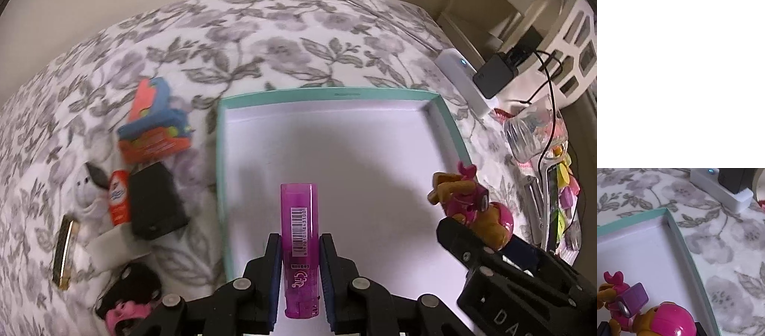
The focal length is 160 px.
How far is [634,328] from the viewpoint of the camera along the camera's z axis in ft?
0.314

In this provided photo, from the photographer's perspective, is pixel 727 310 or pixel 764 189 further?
pixel 764 189

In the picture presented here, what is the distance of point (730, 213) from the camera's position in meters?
0.255

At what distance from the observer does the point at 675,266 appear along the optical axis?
19.9cm

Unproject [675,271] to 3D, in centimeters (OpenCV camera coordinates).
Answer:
(-0.6, 2.3, 19.5)

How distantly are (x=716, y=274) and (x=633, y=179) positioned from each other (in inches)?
9.65

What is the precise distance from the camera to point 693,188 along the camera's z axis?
0.286 metres

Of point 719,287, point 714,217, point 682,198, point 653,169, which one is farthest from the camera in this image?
point 653,169

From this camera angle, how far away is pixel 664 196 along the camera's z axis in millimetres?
271

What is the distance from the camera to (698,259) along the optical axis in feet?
0.682

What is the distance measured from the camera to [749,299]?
0.600 ft

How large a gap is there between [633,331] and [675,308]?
3.4 cm

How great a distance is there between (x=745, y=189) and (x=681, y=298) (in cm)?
20.6

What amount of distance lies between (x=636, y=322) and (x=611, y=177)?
325 millimetres

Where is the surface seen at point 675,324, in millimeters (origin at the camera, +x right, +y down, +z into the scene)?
(-2, 42, 87)

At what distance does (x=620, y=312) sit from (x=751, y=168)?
25.0 centimetres

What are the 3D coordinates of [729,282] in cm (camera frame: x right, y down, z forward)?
(6.1, 3.5, 19.4)

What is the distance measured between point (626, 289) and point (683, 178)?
0.265m

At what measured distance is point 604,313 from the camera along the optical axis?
163 mm

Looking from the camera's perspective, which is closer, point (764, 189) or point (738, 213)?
point (738, 213)

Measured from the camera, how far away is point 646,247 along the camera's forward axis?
0.211m

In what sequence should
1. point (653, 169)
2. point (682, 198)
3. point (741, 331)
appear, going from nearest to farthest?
point (741, 331), point (682, 198), point (653, 169)

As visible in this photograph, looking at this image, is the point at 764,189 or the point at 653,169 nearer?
the point at 764,189
